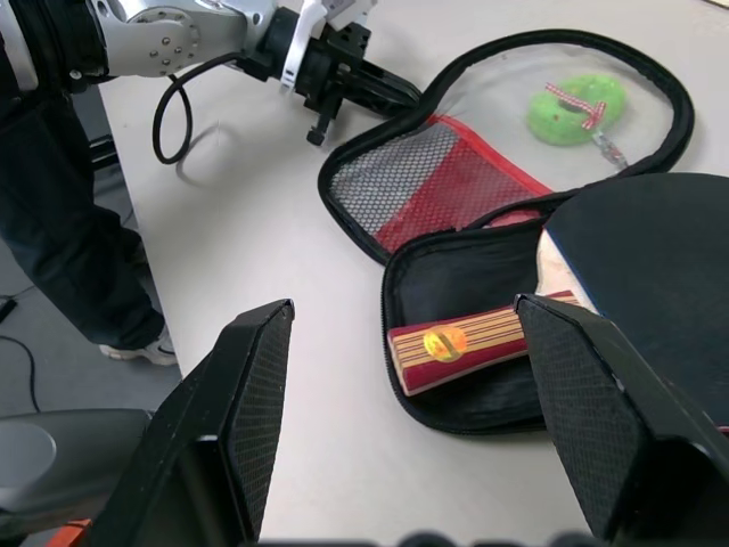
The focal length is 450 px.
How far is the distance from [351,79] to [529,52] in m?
0.17

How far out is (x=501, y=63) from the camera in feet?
1.30

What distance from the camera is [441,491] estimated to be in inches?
8.31

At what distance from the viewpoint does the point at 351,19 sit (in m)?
0.33

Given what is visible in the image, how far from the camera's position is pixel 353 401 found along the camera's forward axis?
0.24 metres

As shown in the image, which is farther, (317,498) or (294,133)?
(294,133)

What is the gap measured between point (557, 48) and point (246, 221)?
31.4 centimetres

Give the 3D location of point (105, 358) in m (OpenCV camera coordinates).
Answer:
(-0.647, 0.218, 1.136)

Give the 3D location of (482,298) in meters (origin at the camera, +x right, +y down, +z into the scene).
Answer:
(0.069, 0.014, 0.252)

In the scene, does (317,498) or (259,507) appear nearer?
(259,507)

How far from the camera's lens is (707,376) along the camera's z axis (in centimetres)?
20.5

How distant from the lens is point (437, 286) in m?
0.26

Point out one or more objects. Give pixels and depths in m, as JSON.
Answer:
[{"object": "handle", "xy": [461, 345], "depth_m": 0.215}]

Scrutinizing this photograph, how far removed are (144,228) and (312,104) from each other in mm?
160

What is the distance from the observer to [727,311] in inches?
8.64

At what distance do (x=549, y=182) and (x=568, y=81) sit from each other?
0.12 meters

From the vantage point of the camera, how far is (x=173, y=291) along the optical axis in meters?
0.30

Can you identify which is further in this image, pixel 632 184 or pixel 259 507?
pixel 632 184
